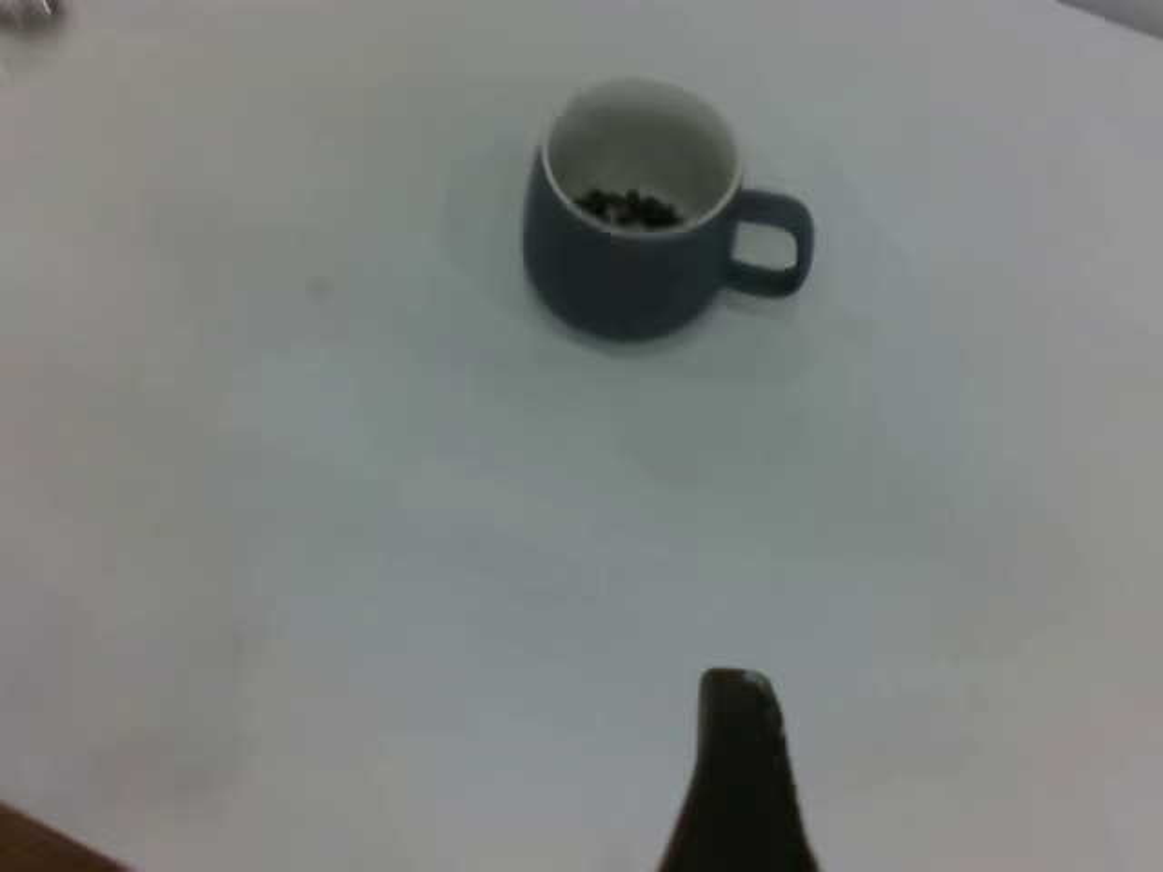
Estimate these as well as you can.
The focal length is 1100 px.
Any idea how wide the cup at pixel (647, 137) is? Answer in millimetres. 98 millimetres wide.
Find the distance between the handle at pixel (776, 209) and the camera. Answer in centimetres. 47.5 centimetres.
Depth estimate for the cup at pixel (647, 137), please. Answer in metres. Its depth is about 0.470 metres.
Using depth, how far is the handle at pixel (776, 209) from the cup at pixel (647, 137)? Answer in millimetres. My estimate is 63 millimetres.
